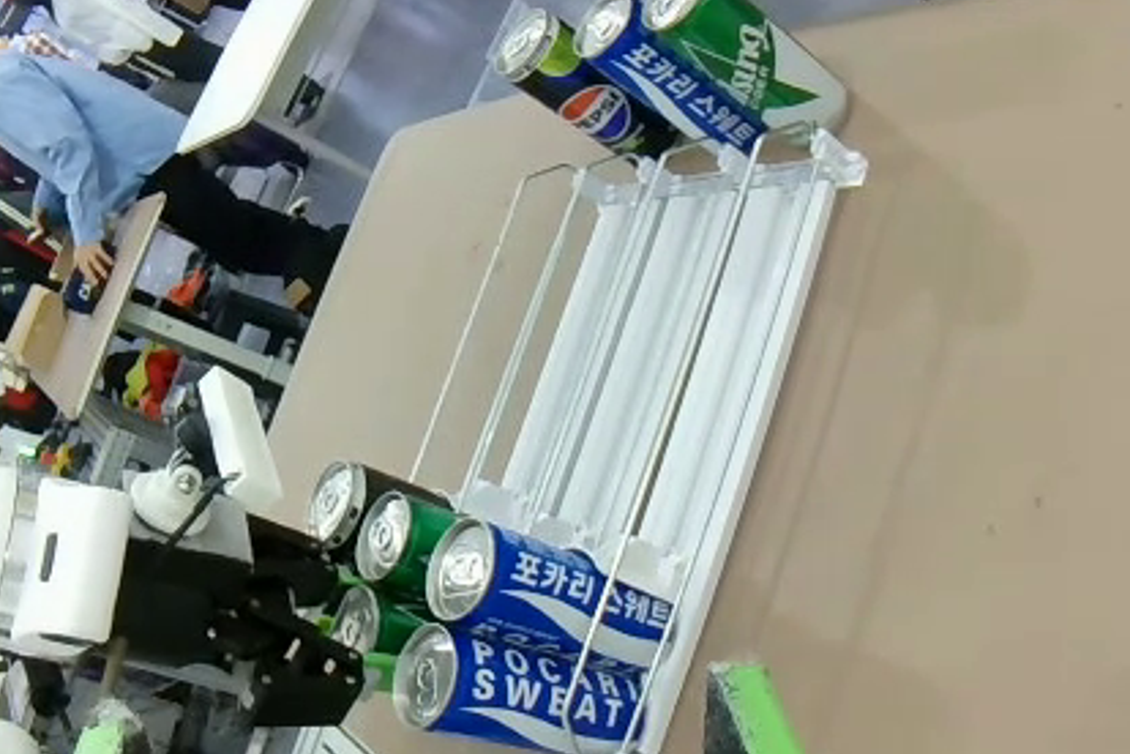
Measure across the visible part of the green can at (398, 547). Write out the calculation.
True size ≈ 5.3 cm
Edge pixels: (381, 592), (417, 501)
Size in pixels = √((417 - 381)² + (592 - 501)²) = 98 px
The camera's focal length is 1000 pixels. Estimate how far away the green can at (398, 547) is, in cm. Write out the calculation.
Depth = focal length · true size / size in pixels = 1000 · 5.3 / 98 = 54.1 cm
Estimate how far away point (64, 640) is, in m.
0.397
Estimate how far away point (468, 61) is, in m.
3.281
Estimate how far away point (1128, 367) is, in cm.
37.8
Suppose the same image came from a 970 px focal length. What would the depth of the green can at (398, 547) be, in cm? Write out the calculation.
Depth = focal length · true size / size in pixels = 970 · 5.3 / 98 = 52.5 cm
